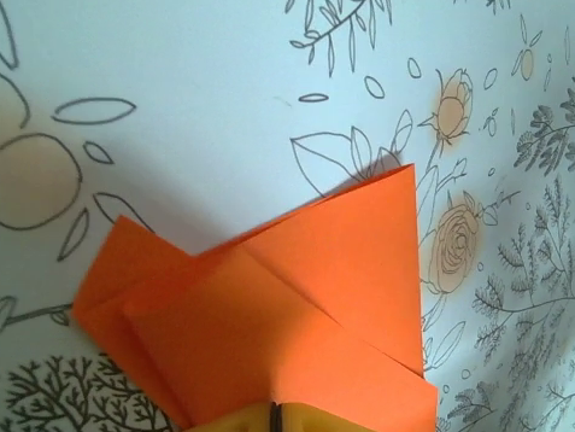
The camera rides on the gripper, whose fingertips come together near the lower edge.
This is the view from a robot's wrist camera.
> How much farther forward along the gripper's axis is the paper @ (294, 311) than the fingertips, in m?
Around 0.009 metres to go.
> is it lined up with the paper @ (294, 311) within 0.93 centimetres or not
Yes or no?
No.
